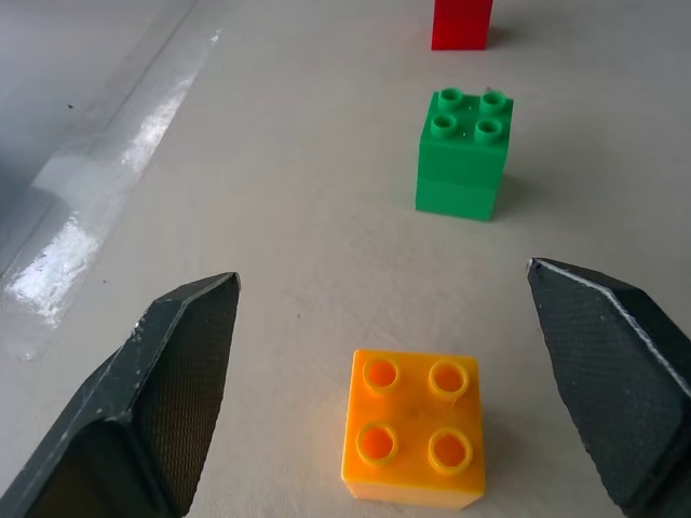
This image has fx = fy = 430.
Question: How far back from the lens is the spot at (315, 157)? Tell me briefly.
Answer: Estimated at 198 mm.

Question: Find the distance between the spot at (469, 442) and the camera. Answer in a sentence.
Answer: The depth is 95 mm.

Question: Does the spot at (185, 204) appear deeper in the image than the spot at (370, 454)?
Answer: yes

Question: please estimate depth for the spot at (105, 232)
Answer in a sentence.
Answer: The spot at (105, 232) sits about 181 mm away.

